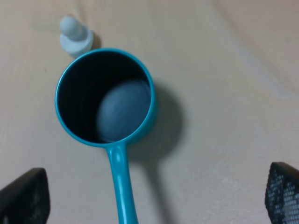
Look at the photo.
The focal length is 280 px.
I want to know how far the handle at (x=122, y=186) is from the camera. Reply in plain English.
The range from the camera to the handle at (x=122, y=186) is 271 millimetres.
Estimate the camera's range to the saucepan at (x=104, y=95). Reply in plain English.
The camera is separated from the saucepan at (x=104, y=95) by 369 millimetres.
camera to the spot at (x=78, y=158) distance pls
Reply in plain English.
Looking through the camera, the spot at (x=78, y=158) is about 362 millimetres away.
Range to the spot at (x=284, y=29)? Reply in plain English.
From the viewpoint of this photo, the spot at (x=284, y=29) is 350 millimetres away.
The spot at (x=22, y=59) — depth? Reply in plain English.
Relative to the camera, the spot at (x=22, y=59) sits at a depth of 397 millimetres.
